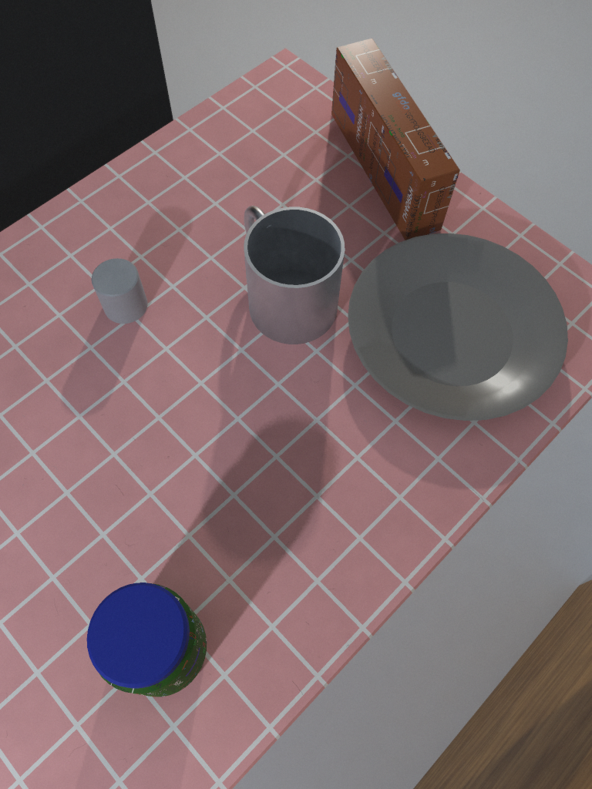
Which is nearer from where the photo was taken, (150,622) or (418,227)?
(150,622)

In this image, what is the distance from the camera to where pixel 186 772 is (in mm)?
473

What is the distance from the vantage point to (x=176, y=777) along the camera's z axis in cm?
47.2

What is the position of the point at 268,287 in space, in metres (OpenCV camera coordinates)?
(-0.023, -0.088, 0.553)

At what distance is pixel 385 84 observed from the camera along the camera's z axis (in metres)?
0.656

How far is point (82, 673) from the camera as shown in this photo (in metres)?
0.500

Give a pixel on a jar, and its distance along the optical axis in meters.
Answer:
[146, 640], 0.418 meters

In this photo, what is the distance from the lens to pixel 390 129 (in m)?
0.630

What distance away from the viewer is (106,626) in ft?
1.382

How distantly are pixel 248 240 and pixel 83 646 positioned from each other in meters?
0.347

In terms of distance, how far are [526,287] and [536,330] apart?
45 mm

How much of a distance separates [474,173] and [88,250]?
1.178 meters

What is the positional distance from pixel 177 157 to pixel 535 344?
1.377 ft

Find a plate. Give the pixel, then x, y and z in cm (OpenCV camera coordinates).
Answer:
(458, 327), at (15.2, -6.3, 63.2)

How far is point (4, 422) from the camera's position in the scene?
0.587 m

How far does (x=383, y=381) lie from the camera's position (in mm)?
584

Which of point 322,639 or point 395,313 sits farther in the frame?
point 395,313

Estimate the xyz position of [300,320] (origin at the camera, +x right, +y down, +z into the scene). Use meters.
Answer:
(0.004, -0.065, 0.588)

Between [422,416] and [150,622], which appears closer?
[150,622]
